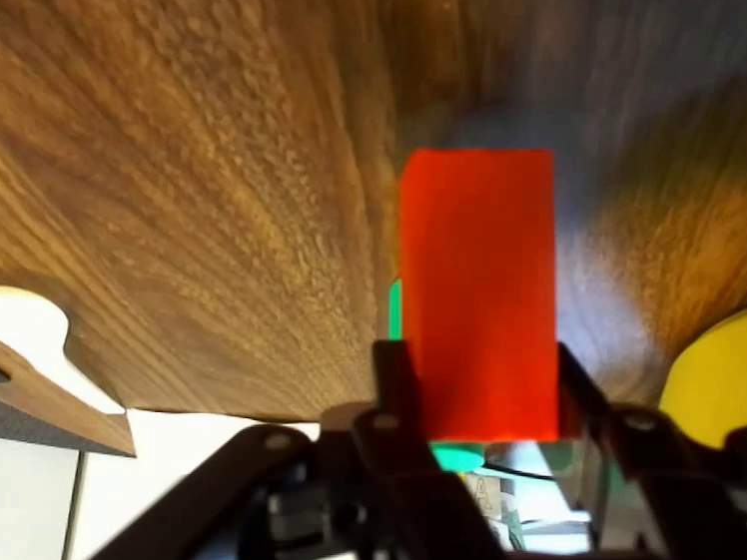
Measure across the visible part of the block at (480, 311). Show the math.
Actual size ≈ 6.1 cm
Edges: (469, 150), (489, 443)
Size in the image = sqrt((489 - 469)^2 + (443 - 150)^2) = 294 px
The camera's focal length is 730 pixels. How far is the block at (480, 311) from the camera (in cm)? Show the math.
Distance from the camera = focal length * actual size / size in the image = 730 * 6.1 / 294 = 15.1 cm
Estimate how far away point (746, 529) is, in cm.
9.2
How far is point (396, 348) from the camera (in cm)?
15.9
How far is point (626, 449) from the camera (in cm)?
11.8
